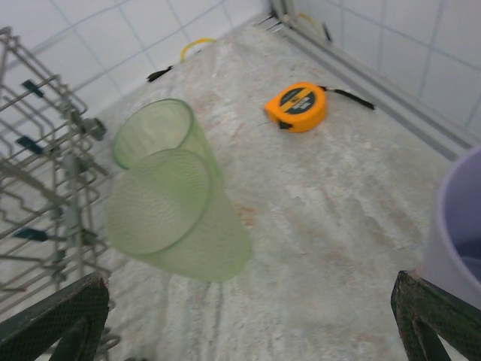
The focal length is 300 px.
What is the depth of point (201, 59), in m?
0.474
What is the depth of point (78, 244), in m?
0.238
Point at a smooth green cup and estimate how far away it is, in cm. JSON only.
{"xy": [173, 219], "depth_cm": 19.7}
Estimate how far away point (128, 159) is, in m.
0.277
